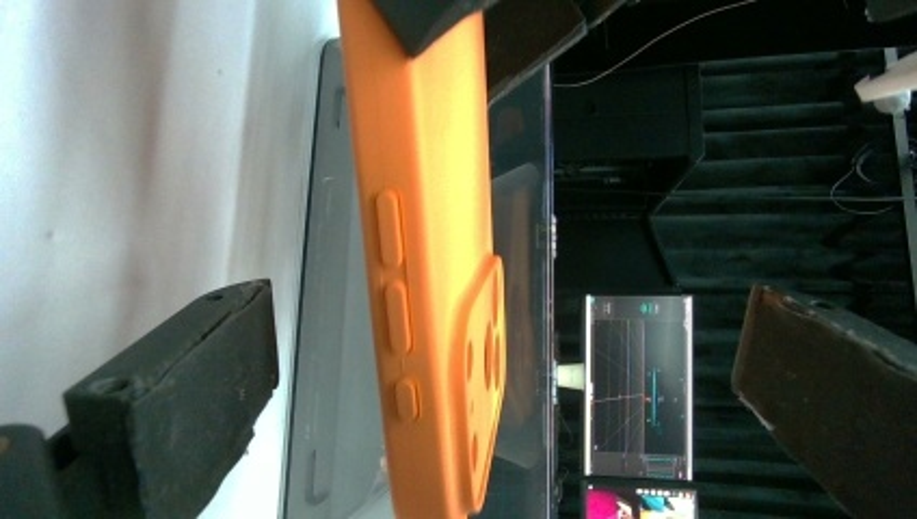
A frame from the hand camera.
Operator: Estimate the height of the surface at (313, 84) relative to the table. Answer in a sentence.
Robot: Its height is 0.0 centimeters.
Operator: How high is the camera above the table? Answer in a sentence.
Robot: It's 10.2 centimeters up.
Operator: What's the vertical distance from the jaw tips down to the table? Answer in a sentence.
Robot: I'd estimate 8.6 centimeters.
